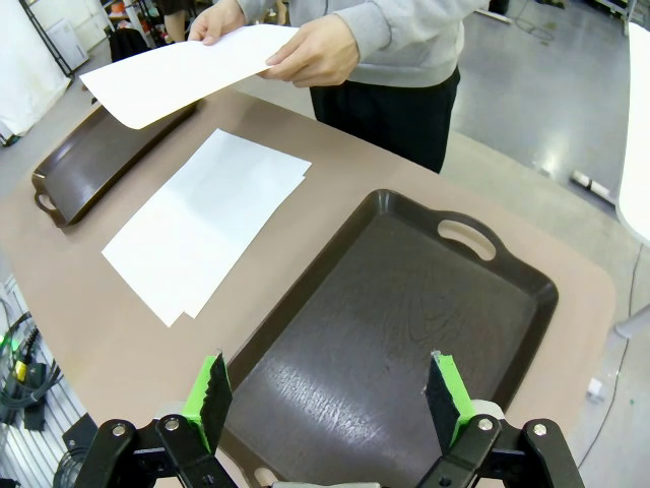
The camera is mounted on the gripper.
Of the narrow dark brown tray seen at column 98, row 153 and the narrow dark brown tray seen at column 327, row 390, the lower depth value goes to the narrow dark brown tray seen at column 327, row 390.
